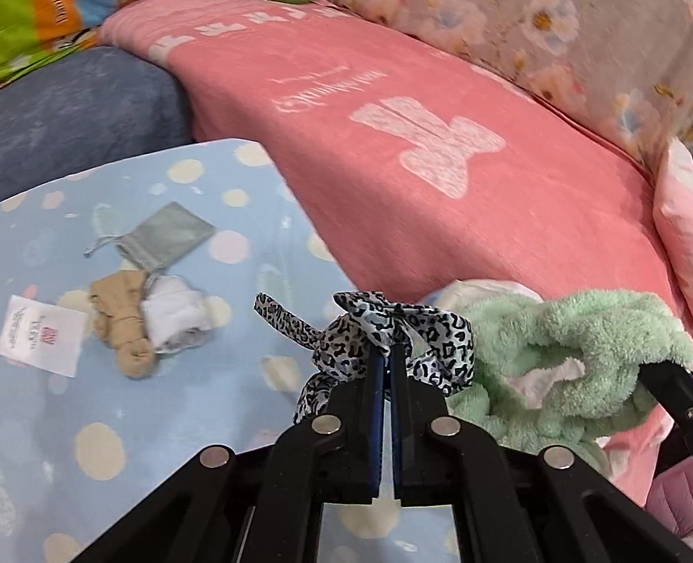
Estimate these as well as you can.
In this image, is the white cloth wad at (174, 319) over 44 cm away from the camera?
No
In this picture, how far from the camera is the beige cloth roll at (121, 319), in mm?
273 mm
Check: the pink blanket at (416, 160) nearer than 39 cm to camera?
No
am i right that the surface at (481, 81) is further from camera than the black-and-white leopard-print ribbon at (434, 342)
Yes
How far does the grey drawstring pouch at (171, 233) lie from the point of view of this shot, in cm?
37.7 cm
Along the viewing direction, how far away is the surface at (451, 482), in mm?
67 mm
